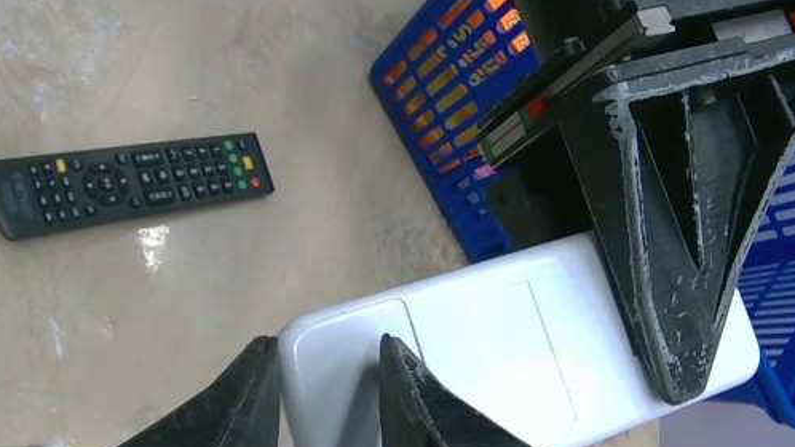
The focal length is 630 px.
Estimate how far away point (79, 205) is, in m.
0.368
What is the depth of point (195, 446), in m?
0.082
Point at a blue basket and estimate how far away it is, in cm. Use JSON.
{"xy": [460, 56], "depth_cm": 45.4}
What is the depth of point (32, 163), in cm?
35.8
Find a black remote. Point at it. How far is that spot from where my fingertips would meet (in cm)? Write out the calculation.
Where the fingertips would meet: pixel (330, 350), depth: about 14.9 cm
Black remote: pixel (59, 192), depth: about 36.3 cm
Ahead = object depth - fingertip depth = 36.3 - 14.9 = 21.4 cm
Right of the fingertips: about -15.9 cm
Down from the fingertips: about -6.6 cm
Straight-line distance = sqrt(ahead^2 + right^2 + down^2) = sqrt(21.4^2 + (-15.9)^2 + (-6.6)^2) = 27.5 cm
